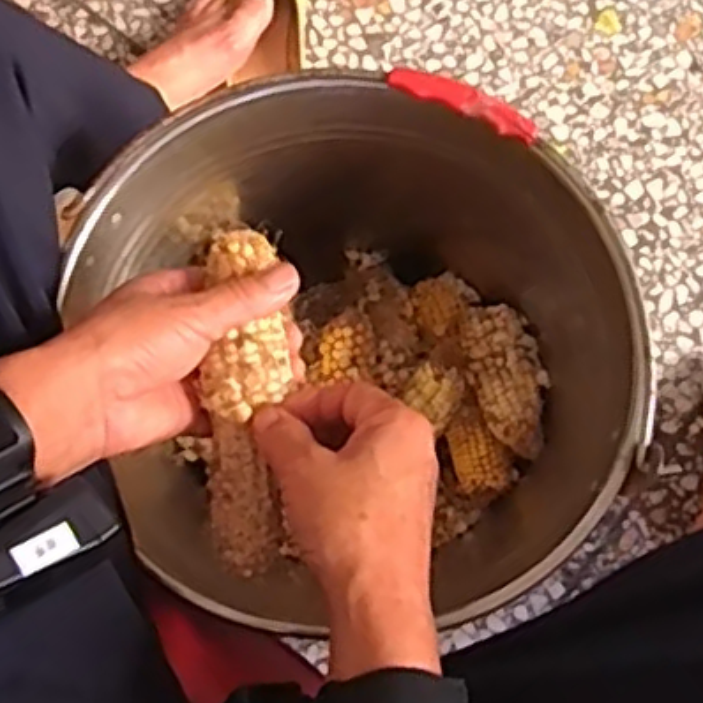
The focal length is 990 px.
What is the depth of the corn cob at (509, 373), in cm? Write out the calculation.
Edge pixels: (486, 305), (531, 461)
Actual size ~ 11.8 cm
Size in pixels = sqrt((531 - 486)**2 + (461 - 305)**2) = 162 px
Depth = focal length * actual size / size in pixels = 990 * 11.8 / 162 = 72.1 cm
